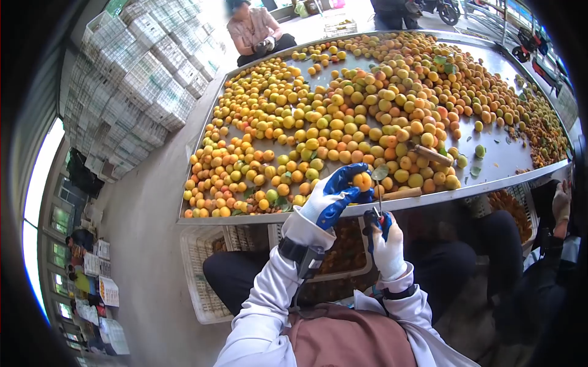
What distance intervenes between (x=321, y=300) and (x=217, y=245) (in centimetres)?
71.6

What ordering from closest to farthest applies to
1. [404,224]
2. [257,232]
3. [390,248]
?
[390,248] → [404,224] → [257,232]

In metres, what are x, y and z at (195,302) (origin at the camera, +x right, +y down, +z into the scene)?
(-0.518, 0.580, 0.668)

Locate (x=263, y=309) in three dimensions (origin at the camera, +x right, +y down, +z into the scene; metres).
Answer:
(-0.076, 0.252, 0.306)

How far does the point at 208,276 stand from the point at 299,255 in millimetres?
322

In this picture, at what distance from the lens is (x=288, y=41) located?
1.06m

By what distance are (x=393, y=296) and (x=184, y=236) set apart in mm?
1001

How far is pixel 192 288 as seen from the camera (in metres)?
0.71

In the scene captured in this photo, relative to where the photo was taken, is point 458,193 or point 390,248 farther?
point 458,193

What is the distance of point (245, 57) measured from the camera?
3.533 feet

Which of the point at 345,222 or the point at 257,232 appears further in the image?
the point at 257,232

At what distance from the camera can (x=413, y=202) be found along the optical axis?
0.39 meters

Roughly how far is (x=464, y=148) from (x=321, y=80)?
28.15 inches

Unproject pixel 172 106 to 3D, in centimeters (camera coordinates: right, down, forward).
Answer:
(-144.6, -85.8, 160.3)

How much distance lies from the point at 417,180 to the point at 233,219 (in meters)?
0.56

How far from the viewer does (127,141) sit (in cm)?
157.2

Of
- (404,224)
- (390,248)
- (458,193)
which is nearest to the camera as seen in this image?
(390,248)

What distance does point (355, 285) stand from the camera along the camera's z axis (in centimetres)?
73.7

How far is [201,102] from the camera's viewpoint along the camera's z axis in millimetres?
1900

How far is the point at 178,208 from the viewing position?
0.68 metres

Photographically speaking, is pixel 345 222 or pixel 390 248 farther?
pixel 345 222

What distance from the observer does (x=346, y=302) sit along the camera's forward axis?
0.51 metres

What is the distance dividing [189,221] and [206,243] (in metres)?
0.46
